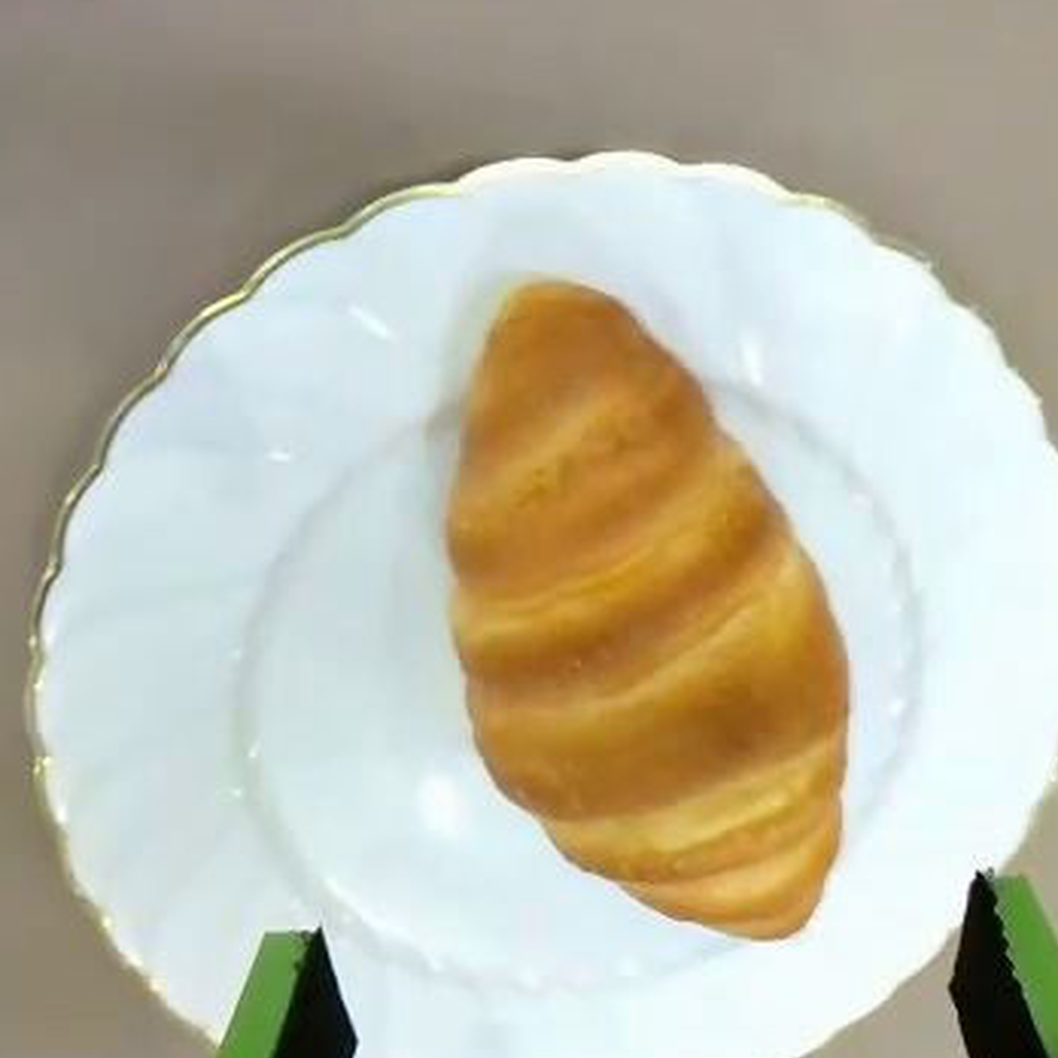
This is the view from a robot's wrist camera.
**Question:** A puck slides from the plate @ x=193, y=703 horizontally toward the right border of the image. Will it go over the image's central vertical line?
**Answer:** yes

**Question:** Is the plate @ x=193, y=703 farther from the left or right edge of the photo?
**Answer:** right

